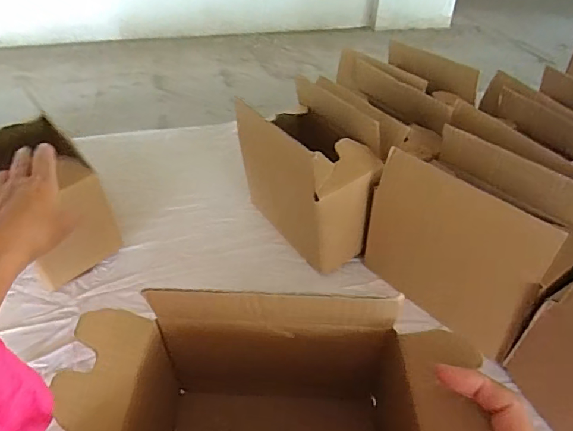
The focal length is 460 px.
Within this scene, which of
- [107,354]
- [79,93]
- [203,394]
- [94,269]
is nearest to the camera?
[107,354]

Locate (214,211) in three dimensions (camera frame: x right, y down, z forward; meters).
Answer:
(-0.103, -0.006, 0.654)

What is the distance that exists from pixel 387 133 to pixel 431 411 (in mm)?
289

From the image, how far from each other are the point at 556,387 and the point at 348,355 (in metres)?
0.181

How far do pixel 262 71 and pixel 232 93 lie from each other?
1.078ft

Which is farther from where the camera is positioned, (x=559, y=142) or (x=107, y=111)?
(x=107, y=111)

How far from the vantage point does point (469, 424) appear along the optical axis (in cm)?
26.9

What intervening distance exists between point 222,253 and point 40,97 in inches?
94.05

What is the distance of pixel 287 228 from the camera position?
0.561 meters

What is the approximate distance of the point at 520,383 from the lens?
1.428ft

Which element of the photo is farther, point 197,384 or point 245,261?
point 245,261

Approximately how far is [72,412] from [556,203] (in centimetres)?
42.6

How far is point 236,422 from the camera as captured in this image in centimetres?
40.4

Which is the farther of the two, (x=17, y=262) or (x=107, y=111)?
(x=107, y=111)

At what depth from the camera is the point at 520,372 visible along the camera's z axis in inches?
17.03

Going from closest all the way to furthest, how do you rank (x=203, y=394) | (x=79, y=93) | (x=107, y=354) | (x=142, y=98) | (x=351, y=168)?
(x=107, y=354), (x=203, y=394), (x=351, y=168), (x=142, y=98), (x=79, y=93)

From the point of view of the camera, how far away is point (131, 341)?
31.7 cm

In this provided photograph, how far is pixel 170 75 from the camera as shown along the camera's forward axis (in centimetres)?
266.4

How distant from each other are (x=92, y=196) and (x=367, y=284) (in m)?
0.326

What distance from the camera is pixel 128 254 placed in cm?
57.8

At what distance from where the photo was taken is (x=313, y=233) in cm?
49.8

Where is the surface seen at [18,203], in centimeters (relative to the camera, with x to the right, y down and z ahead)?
(-21.2, -1.0, 36.1)

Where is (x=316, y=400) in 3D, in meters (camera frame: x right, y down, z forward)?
(0.028, 0.171, 0.421)
